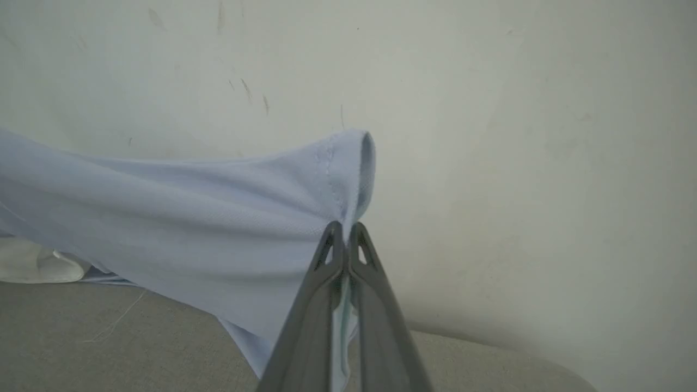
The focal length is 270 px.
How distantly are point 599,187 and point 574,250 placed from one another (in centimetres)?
8.7

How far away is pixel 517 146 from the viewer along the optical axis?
10.43 inches

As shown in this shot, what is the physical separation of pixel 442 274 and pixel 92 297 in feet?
1.391

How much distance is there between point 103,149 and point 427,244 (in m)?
0.436

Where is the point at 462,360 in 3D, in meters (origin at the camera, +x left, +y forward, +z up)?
(-0.129, 0.295, -0.185)

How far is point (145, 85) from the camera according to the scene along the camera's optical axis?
0.309 meters

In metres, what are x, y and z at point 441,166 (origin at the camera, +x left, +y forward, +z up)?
(-0.100, 0.283, 0.030)

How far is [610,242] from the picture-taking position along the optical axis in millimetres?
296

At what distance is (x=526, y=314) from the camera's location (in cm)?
38.2

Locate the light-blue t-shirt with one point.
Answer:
[179,224]

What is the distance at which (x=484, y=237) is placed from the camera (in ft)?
1.053

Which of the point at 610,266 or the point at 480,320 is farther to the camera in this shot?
the point at 480,320

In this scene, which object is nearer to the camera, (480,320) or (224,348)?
(224,348)

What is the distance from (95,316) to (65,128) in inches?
9.44

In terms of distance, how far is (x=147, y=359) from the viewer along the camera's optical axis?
0.248m

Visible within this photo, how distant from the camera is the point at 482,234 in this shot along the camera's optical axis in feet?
1.046

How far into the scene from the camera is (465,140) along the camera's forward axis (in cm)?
27.0
